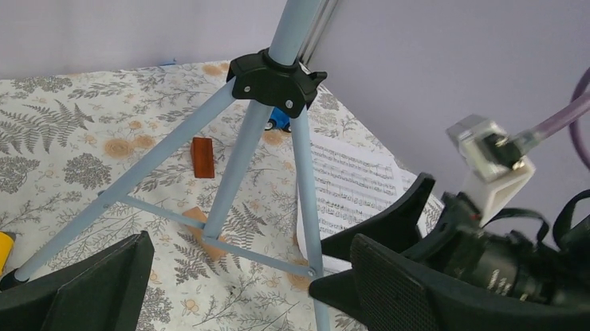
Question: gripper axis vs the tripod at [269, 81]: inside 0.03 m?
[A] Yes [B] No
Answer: [A]

